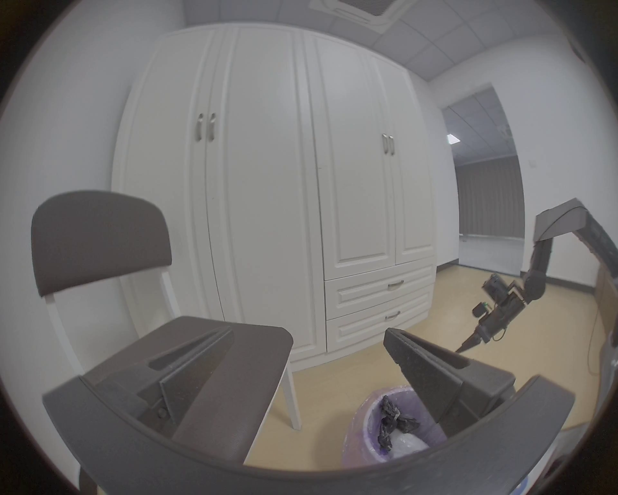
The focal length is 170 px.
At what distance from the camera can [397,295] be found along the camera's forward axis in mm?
813

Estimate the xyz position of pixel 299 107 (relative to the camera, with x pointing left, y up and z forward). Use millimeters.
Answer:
(36, 564, 548)

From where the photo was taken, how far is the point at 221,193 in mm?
503

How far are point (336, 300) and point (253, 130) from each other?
2.427 feet

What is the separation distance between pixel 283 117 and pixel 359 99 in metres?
0.42

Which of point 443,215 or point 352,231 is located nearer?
point 352,231

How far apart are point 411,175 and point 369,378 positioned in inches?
40.33

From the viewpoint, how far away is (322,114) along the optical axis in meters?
0.58

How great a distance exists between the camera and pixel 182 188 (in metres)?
0.46

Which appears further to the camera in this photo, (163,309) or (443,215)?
(443,215)

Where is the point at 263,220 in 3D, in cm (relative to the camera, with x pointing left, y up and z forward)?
(15.6, 9.5, 55.9)

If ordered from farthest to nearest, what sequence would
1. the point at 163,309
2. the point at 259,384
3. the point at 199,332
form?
the point at 163,309 > the point at 199,332 > the point at 259,384

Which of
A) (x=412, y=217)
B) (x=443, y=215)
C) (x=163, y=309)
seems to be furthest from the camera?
(x=443, y=215)

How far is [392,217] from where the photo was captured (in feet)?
2.45

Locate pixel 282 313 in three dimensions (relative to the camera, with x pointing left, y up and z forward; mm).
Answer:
(101, -254, 618)

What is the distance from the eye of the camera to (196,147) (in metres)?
0.45

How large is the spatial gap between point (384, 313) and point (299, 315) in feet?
1.53

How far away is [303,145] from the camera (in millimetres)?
574

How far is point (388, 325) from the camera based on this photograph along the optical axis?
2.692 feet

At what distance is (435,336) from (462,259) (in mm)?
2140

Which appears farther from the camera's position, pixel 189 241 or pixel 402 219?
pixel 402 219

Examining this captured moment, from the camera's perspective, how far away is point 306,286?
63.8 centimetres

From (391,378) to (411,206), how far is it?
845 millimetres
